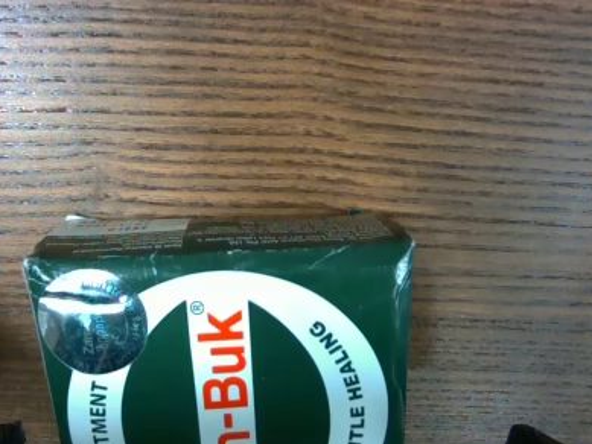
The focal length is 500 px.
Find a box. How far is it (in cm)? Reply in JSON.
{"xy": [224, 324], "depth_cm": 8.0}
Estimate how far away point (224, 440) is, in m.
0.09
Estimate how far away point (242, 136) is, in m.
0.10
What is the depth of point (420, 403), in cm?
11.6
